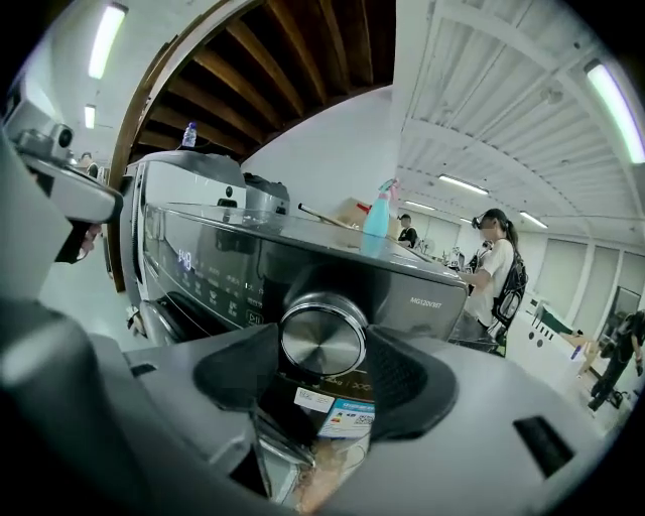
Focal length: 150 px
> Is the round silver dial seen at (324, 339) further back in the scene than the blue spray bottle seen at (377, 213)? Reply YES or NO.
NO
> Camera-to-spot at pixel (307, 365) range?
Approx. 9.5 cm
> Tell me how far into the scene the spot at pixel (234, 228) sits, measured from the camera.
Approx. 12.2 cm
> What's the distance to the spot at pixel (383, 137) from the camera position?
Approx. 138.3 cm
> how far apart the blue spray bottle seen at (377, 213) and the spot at pixel (307, 365)
Approx. 48.0 cm
> From where the camera is, is the spot at pixel (250, 335) the more distant one compared to the spot at pixel (382, 319)? Reply YES or NO.
NO
> What's the depth to the spot at pixel (432, 245)?
Approx. 598.9 cm
> What is the distance between the camera and the spot at pixel (334, 328)?
Approx. 8.8 cm
